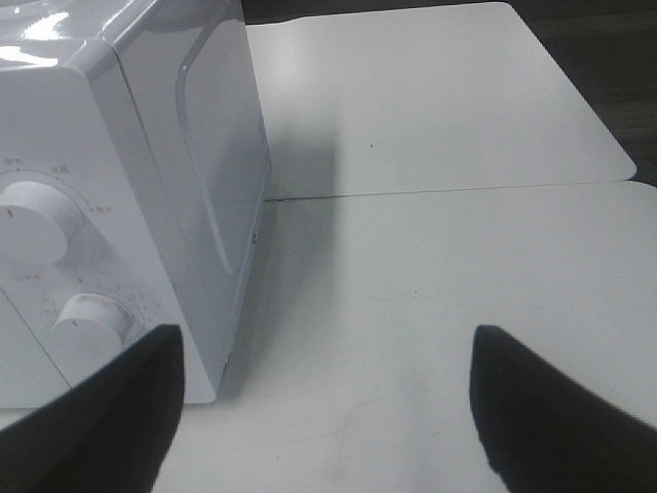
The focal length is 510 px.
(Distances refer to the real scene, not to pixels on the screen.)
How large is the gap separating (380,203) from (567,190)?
19.5 centimetres

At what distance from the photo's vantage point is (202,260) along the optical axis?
1.066ft

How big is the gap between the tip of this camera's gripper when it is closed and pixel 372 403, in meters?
0.255

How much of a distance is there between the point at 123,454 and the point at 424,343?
0.330 m

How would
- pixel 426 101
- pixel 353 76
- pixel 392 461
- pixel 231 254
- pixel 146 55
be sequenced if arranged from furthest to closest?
pixel 353 76 > pixel 426 101 > pixel 231 254 > pixel 392 461 > pixel 146 55

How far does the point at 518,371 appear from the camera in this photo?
3.80 inches

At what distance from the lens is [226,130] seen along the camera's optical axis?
393 millimetres

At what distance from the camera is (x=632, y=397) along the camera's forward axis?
34.8cm

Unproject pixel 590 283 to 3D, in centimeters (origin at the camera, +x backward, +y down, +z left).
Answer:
(-43.4, 4.8, -22.0)

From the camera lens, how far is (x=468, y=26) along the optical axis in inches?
36.28

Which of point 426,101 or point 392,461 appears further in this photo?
point 426,101

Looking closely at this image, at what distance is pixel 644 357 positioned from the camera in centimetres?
37.3

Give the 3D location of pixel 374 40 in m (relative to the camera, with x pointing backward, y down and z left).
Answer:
(-0.906, -0.328, -0.080)

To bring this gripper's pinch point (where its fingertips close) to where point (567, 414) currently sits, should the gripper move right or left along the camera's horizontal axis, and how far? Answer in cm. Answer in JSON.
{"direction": "right", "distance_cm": 3.7}

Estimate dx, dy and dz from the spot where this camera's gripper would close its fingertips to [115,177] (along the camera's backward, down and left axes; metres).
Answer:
(-0.110, -0.053, 0.096)

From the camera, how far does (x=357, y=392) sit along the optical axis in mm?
364

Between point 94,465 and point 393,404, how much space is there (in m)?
0.303

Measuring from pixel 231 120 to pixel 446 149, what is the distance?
292mm

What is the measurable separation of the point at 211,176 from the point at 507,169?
35.2 cm

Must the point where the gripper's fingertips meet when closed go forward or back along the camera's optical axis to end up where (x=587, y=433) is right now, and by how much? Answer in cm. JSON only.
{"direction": "back", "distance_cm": 4.5}

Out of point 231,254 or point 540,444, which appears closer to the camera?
point 540,444

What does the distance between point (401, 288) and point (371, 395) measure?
110 millimetres

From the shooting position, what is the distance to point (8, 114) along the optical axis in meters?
0.211

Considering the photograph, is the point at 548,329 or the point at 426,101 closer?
the point at 548,329

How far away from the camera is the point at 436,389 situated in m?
0.362

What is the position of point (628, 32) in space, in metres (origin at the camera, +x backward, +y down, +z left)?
(-2.801, -1.053, -1.623)

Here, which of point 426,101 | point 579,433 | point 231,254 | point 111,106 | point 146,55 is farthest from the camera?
point 426,101
